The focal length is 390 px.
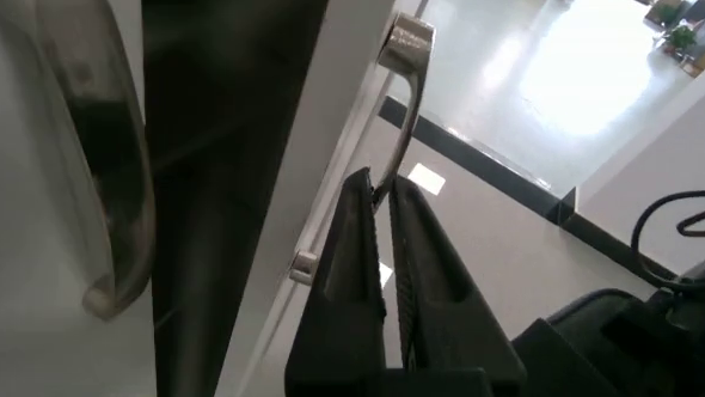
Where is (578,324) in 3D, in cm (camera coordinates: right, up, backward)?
(18.9, -10.5, -32.5)

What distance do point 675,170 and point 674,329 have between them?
1238mm

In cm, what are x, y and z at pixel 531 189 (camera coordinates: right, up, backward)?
(72.7, 3.6, -159.9)

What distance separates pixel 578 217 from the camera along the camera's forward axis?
1424 mm

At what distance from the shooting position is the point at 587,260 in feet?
4.589

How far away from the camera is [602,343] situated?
31.0cm

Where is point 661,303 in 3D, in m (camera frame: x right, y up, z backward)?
(0.240, -0.081, -0.302)

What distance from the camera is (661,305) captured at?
30.0 cm

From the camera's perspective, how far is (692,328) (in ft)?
0.886

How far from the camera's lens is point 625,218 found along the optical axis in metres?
1.351

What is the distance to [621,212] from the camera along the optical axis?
1.350m

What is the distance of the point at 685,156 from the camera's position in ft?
3.900

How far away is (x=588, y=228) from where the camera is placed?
1.421 m
